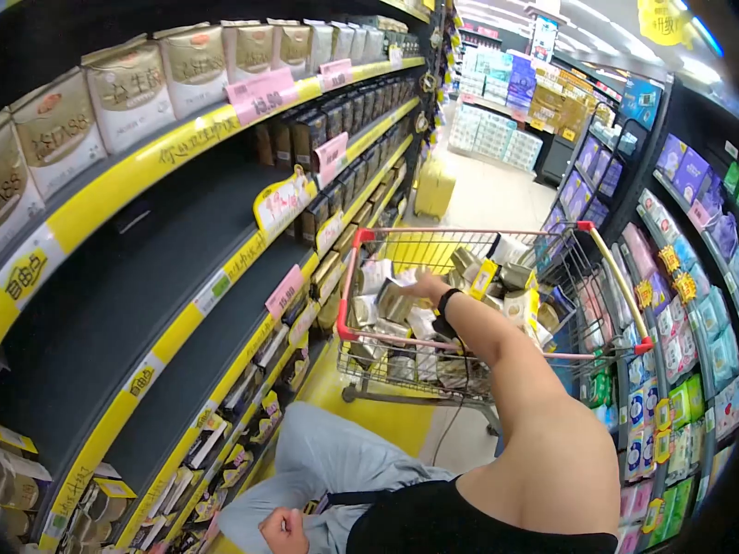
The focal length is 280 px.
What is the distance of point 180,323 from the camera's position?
1.152 ft

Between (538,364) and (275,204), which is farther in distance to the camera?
(275,204)

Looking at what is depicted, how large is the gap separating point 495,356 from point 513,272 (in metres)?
0.38

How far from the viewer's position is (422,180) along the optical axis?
177.8 centimetres

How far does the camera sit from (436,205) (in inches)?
73.99

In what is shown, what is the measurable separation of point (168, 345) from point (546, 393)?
19.90 inches

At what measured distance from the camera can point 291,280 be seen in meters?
0.72

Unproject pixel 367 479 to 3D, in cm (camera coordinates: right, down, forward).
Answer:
(0.9, 44.6, 50.9)

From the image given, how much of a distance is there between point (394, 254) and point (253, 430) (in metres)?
1.28

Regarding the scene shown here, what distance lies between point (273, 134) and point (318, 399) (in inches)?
38.54

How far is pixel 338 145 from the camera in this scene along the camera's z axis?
672 mm

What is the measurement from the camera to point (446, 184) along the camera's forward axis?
1.75 metres

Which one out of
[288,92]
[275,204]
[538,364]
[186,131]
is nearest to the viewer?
[186,131]

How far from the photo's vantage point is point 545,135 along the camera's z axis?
2.34m

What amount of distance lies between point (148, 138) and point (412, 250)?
158.7 centimetres

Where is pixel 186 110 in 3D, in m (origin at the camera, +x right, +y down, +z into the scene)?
(-0.209, -0.194, 0.236)

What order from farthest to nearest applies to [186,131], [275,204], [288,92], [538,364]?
[275,204], [288,92], [538,364], [186,131]

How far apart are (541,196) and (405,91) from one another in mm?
2167

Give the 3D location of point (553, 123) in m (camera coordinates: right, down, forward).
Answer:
(1.962, -1.538, 2.158)

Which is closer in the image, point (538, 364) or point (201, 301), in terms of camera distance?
point (538, 364)

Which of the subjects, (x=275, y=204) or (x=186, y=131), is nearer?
(x=186, y=131)

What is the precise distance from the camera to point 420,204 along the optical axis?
1917 mm

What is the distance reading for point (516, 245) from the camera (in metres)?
0.76
